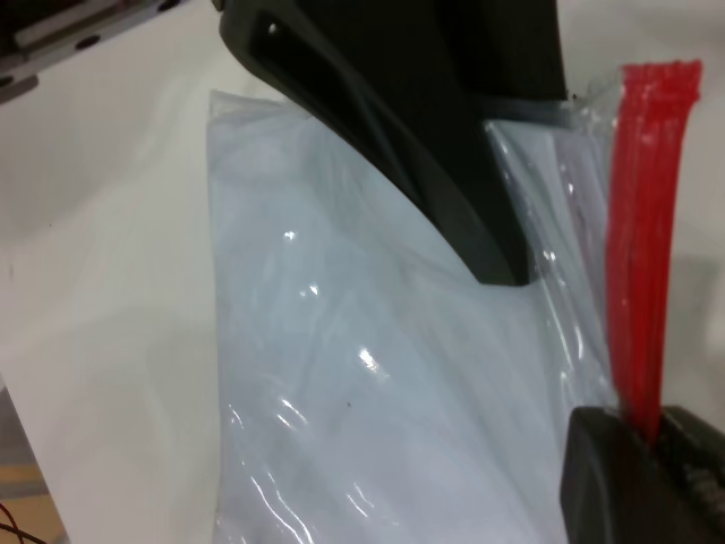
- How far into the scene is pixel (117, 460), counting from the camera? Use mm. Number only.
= 337
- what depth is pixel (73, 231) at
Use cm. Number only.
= 37.2
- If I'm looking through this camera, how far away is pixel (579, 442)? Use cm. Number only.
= 12.3
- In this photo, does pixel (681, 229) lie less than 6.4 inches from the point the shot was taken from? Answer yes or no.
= No
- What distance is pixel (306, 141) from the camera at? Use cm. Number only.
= 30.9
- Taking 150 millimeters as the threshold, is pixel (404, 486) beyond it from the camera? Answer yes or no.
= Yes
